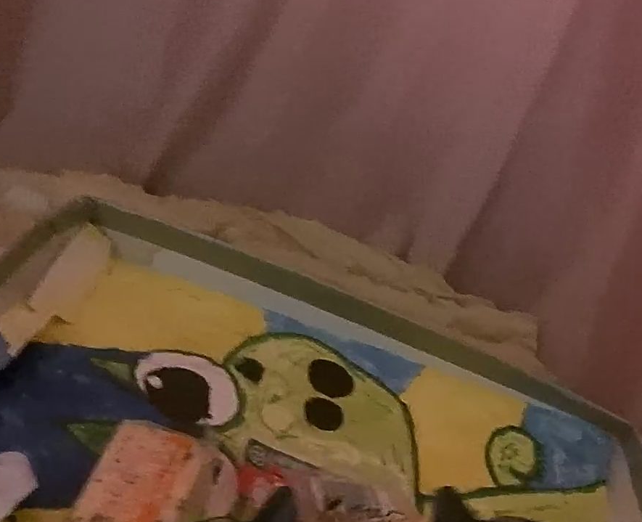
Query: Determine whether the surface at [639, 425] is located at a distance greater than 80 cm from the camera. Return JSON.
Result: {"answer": false}
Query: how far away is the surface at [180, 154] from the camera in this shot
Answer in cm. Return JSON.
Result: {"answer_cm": 41}
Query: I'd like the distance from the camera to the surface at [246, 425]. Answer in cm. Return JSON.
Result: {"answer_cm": 24}
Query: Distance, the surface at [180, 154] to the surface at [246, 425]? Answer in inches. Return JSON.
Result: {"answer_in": 10}
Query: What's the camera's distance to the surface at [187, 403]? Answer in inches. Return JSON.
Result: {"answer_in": 9}
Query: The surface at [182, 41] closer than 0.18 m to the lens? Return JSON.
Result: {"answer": false}
